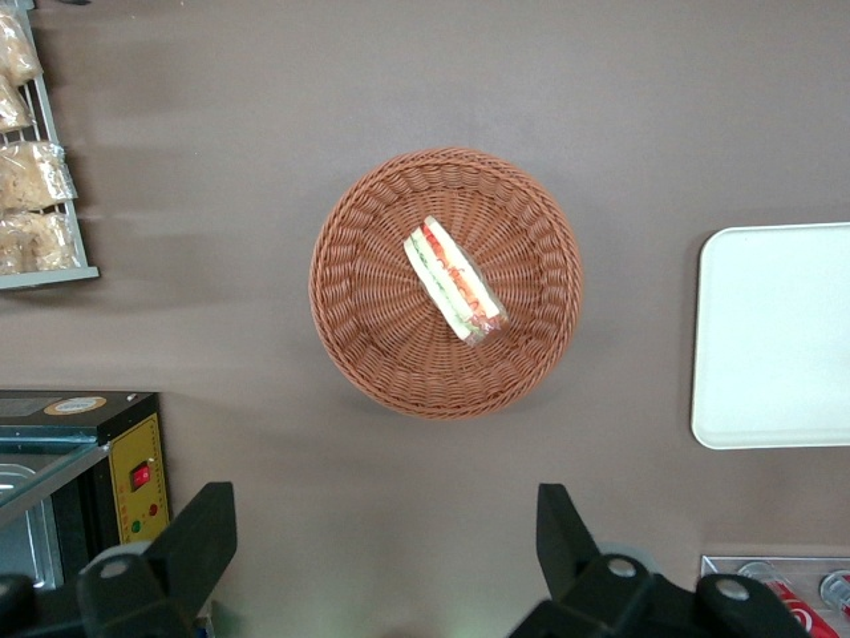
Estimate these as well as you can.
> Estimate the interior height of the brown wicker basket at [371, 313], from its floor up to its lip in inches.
2
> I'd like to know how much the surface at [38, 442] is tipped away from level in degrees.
34
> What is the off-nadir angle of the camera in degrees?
10
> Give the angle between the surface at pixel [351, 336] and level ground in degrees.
53
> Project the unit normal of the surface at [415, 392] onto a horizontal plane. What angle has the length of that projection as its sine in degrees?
53
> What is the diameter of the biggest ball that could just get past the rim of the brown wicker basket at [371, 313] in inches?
11
